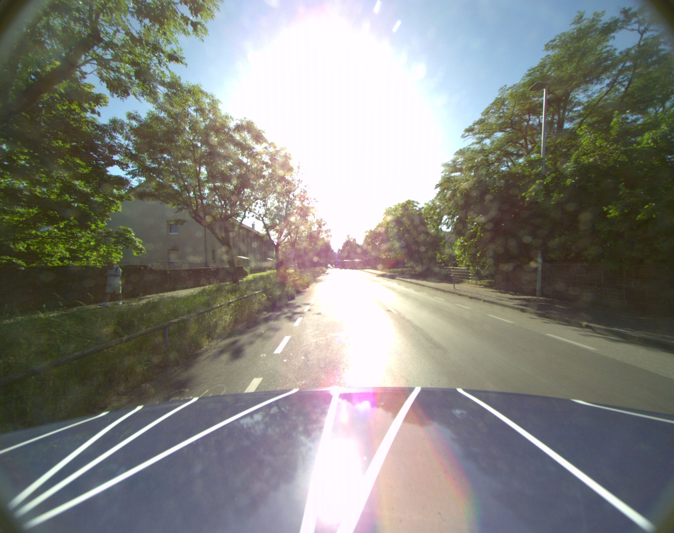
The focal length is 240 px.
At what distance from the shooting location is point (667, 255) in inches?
241

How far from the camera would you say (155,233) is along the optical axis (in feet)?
74.9

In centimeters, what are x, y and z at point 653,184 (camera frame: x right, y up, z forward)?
(921, 248, 692)

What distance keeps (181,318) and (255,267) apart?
36.9 metres

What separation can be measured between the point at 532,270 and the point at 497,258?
1491mm

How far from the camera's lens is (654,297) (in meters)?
6.42

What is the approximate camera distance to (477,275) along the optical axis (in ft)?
48.4

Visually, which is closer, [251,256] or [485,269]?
[485,269]

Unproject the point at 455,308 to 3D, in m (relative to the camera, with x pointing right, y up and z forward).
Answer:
(4.57, -1.51, 9.20)

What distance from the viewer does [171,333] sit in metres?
4.29

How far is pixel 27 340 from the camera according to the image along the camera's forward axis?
365cm

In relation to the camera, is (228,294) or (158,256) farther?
(158,256)

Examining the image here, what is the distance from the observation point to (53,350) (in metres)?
3.45

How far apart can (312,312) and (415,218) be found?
26.1 metres

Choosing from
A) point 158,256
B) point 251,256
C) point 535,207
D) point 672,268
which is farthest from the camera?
point 251,256

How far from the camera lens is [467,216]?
12815mm

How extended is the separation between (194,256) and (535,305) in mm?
26739

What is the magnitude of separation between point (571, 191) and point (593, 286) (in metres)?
3.33

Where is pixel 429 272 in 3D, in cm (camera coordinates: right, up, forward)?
(1025, -43, 2672)

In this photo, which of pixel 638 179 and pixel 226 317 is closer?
pixel 226 317

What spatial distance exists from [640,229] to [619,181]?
193 centimetres

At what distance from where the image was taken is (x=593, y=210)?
7.59 metres

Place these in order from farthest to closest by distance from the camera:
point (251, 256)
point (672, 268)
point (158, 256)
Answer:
point (251, 256)
point (158, 256)
point (672, 268)
